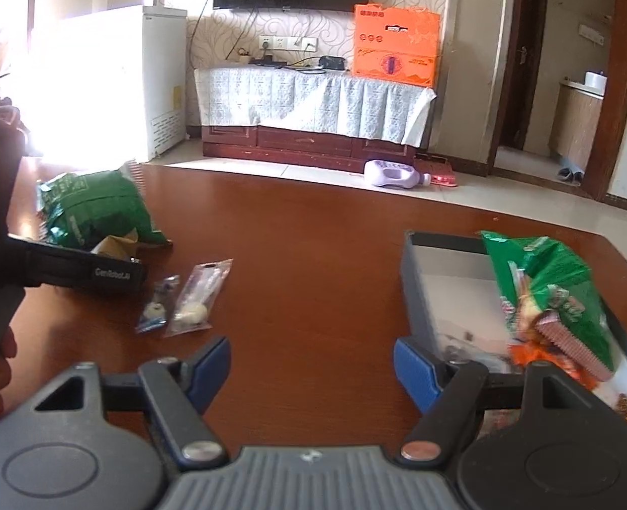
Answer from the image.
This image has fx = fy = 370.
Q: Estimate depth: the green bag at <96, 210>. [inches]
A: 11.9 in
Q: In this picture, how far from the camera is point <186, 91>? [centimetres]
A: 222.1 cm
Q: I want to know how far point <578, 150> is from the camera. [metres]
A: 2.426 m
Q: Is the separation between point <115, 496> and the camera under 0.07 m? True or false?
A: true
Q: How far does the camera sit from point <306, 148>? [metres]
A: 1.967 m
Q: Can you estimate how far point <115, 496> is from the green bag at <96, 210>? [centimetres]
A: 31.9 cm
